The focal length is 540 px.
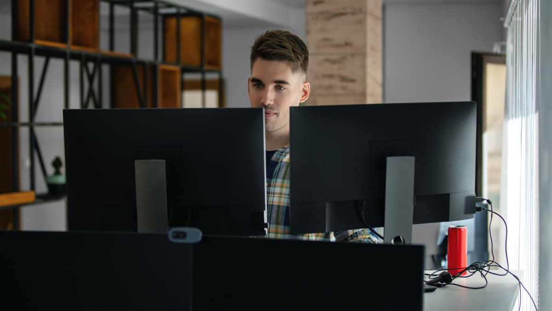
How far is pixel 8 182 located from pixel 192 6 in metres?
2.60

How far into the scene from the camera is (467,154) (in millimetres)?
1626

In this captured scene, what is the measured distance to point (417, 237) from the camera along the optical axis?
4125 mm

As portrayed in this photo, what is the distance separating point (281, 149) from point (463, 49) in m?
5.16

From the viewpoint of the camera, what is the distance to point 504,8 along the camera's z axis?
5.67 meters

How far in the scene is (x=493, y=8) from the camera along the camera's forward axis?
21.0 feet

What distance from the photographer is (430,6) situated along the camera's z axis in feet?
21.4

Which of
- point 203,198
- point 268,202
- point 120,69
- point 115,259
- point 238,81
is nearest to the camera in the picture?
point 115,259

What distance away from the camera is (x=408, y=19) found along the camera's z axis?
6582mm

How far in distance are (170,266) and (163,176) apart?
1.72 ft

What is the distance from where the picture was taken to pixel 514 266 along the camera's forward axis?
2.96 m

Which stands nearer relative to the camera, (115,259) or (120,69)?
(115,259)

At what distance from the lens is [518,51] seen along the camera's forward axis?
2975 mm

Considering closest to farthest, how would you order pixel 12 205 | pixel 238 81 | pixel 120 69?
pixel 12 205 < pixel 120 69 < pixel 238 81

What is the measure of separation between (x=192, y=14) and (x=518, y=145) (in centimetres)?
379

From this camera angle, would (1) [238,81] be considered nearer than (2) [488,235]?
No

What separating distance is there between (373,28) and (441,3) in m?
2.92

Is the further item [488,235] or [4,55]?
[4,55]

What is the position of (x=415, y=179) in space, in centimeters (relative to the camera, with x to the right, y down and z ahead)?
(41, 7, 159)

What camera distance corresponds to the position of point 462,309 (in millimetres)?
1545

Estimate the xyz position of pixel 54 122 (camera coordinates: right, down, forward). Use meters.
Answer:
(-1.65, -0.24, 4.06)

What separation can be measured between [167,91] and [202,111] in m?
4.16

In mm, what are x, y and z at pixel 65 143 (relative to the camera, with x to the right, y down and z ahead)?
(-576, -31, 1481)
